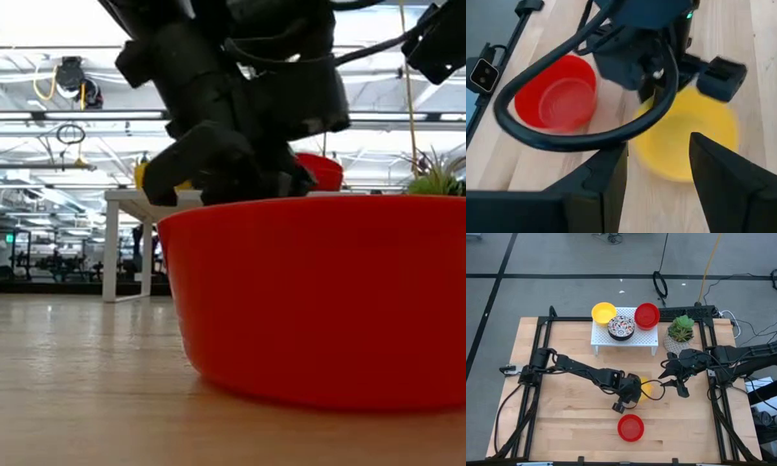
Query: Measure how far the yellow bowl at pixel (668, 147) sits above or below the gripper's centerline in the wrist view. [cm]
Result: down 10.7
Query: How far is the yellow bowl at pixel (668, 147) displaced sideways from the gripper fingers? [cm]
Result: right 3.4
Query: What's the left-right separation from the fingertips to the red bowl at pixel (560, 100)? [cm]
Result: left 12.6
